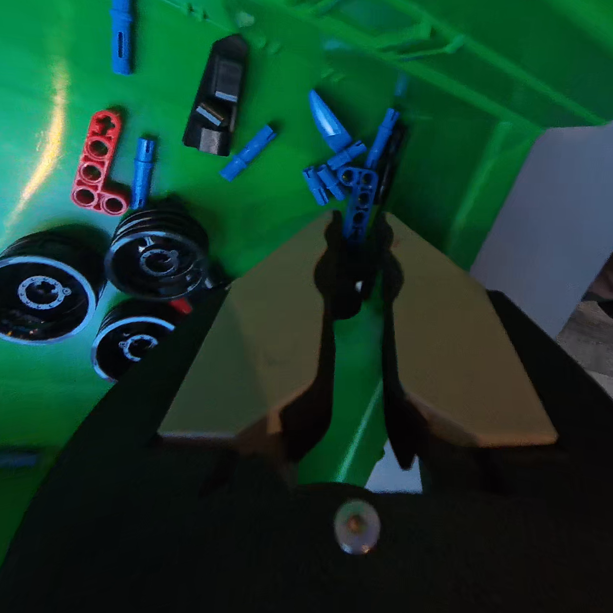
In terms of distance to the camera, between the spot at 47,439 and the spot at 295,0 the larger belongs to the spot at 47,439.
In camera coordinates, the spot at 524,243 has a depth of 18.9 cm.
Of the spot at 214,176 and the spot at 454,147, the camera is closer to the spot at 454,147.
